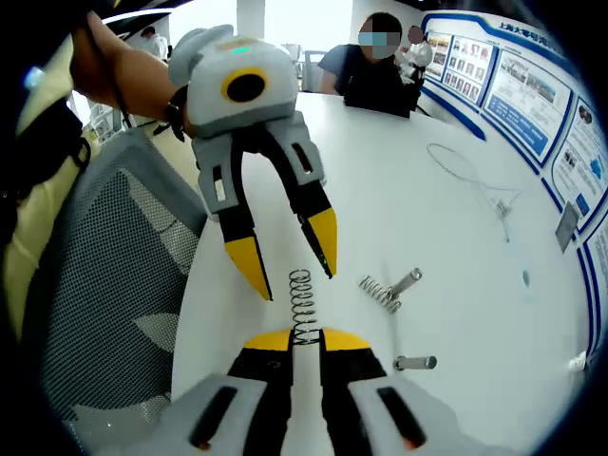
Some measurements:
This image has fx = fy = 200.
- Which is farther from the spot the photo was taken from, point x=447, y=333 or point x=250, y=201?
= point x=250, y=201
- Which one is farther, camera-wise: point x=236, y=258 or point x=185, y=361?
= point x=185, y=361
- how far away is point x=205, y=131 from the camera in this shot
In mm, please. Digits only.
= 113
- Depth of point x=313, y=153 from the viewer in mm? Digits only.
= 140
- Need depth of point x=383, y=191 from the camera. In mm, please. Digits only.
= 301
- Please give distance of point x=236, y=258 from point x=383, y=191. In mm, please. Digits only.
= 258
